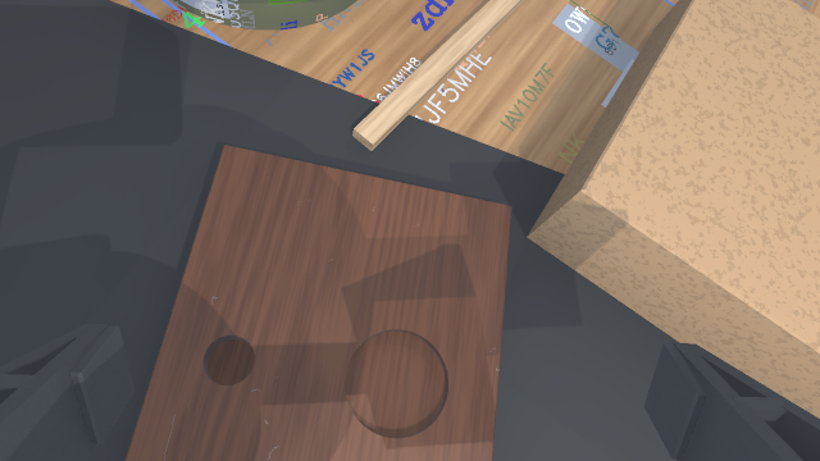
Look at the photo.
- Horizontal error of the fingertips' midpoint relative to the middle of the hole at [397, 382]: 12 mm
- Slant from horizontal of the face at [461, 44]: 1 deg
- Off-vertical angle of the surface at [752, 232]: 90 deg
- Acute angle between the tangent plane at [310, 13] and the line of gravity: 1 deg
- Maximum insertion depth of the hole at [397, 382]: 4 mm
